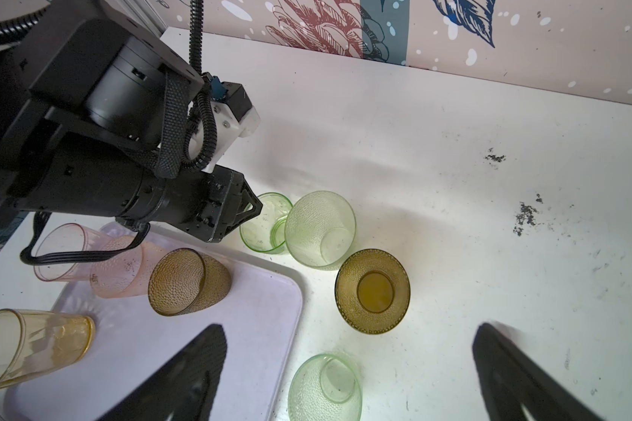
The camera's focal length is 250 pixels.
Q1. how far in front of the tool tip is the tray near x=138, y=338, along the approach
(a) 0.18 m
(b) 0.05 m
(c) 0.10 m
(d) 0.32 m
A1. a

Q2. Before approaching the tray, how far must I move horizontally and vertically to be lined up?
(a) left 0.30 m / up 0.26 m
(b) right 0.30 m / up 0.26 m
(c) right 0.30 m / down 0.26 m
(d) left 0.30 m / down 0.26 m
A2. d

